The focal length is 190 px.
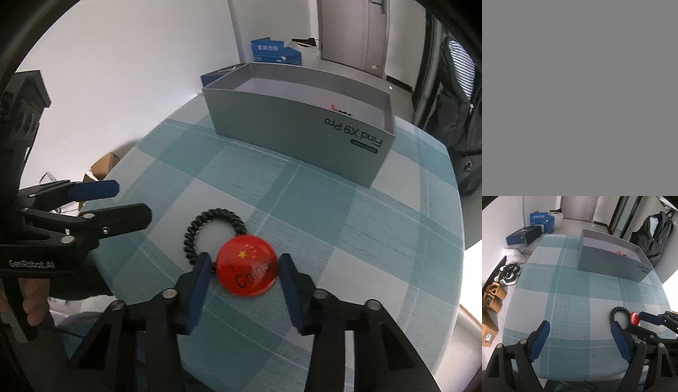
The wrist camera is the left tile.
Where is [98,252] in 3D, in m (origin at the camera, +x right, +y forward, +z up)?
(-0.159, 0.149, -0.047)

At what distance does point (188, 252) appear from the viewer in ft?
0.43

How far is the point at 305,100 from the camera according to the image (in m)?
0.20

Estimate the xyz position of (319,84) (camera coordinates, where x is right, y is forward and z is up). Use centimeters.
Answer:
(8.6, 17.0, 14.6)

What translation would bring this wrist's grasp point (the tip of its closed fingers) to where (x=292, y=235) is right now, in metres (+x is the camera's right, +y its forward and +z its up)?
(0.033, 0.005, 0.016)

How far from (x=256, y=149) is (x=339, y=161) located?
0.09 metres

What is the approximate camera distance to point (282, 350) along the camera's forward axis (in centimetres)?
9.3

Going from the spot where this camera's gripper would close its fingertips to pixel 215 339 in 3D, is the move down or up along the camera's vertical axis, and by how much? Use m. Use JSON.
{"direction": "down", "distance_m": 0.052}

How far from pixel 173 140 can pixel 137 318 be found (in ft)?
0.71

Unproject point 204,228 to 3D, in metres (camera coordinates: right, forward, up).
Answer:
(-0.033, 0.147, -0.015)

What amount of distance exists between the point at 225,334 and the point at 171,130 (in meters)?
0.25

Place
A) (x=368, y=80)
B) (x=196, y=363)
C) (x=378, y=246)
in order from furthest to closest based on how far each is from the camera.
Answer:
(x=368, y=80), (x=378, y=246), (x=196, y=363)

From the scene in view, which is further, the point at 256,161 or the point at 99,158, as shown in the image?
the point at 99,158

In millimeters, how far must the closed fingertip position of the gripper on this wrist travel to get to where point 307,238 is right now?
46

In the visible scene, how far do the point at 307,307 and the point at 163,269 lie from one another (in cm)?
11.5

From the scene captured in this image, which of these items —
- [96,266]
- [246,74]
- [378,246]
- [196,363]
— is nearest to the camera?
[196,363]

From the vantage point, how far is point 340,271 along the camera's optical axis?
0.373 feet

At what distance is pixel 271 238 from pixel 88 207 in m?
0.24

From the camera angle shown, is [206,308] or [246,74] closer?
[206,308]

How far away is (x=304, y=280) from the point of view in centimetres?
8.4

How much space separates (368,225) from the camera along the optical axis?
0.13m

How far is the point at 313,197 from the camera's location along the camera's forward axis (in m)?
0.15

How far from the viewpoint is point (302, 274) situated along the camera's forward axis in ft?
0.29

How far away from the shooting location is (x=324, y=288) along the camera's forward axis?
0.11 metres

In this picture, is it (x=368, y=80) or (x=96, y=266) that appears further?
(x=368, y=80)

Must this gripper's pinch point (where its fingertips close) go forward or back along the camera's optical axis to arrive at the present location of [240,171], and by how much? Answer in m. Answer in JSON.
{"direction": "forward", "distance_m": 0.044}

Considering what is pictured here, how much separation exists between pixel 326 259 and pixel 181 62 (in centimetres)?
109.4
